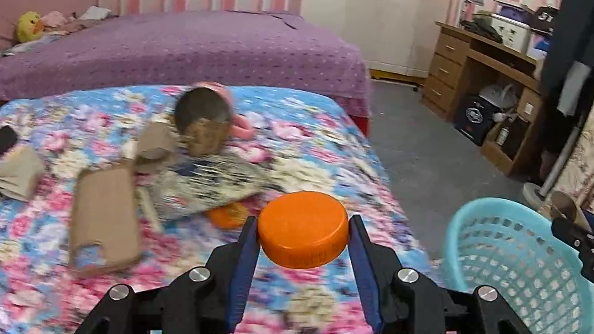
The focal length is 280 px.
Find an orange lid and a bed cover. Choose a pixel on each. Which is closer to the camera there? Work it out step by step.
Orange lid: pixel (301, 227), depth: about 10.9 cm
Bed cover: pixel (237, 48), depth: about 94.6 cm
Compare the depths: 10.9 < 94.6
Closer: orange lid
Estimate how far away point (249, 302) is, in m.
0.175
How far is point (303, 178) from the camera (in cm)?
29.4
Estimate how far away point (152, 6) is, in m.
2.272
